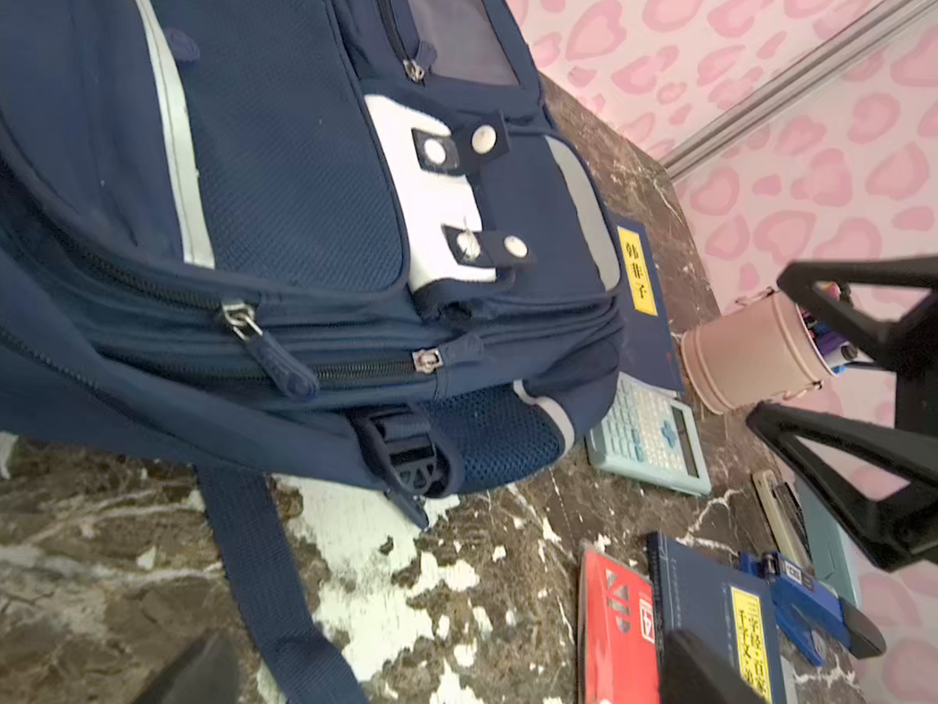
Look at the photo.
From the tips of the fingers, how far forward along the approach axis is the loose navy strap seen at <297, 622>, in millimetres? Approx. 78 millimetres
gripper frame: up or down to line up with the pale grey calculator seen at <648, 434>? Down
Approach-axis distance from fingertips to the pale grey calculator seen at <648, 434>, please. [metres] Approx. 0.287 metres
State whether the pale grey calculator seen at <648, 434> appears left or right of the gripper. Right
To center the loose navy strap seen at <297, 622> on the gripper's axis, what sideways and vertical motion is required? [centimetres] 5.4 centimetres left and 8.8 centimetres down
